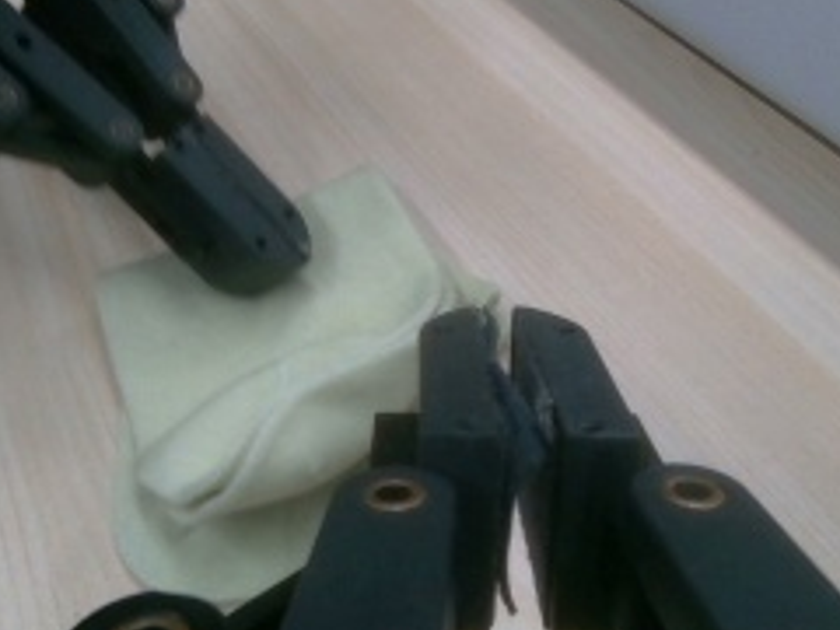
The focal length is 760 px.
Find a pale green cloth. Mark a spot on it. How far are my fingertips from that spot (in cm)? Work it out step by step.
Where the fingertips would meet: at (485, 362), depth ~ 11.2 cm
Pale green cloth: at (260, 379), depth ~ 15.5 cm
Forward = object depth - fingertip depth = 15.5 - 11.2 = 4.3 cm
Right of the fingertips ~ -4.2 cm
Down from the fingertips ~ 0.6 cm
Distance = sqrt(forward**2 + right**2 + down**2) = sqrt(4.3**2 + (-4.2)**2 + 0.6**2) = 6.0 cm
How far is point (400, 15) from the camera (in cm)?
27.3
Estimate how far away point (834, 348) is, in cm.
18.1
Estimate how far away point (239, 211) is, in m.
0.168
